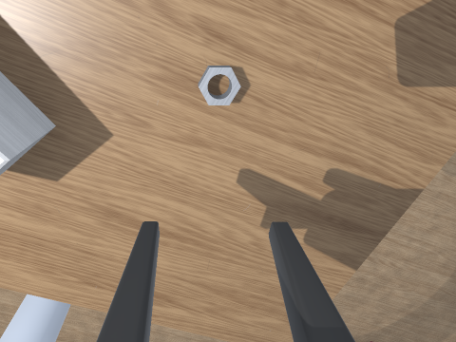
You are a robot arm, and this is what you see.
The nut lies ahead of the gripper tips, along the gripper axis, by 3 inches.
The distance between the lens and point x=65, y=192 is 7 inches.
The approach-axis offset between the TCP and point x=9, y=265 is 2 inches.
Horizontally, point x=9, y=265 is offset from the gripper to the left.
Measured sideways from the fingers, the position of point x=65, y=192 is 4 inches to the left.
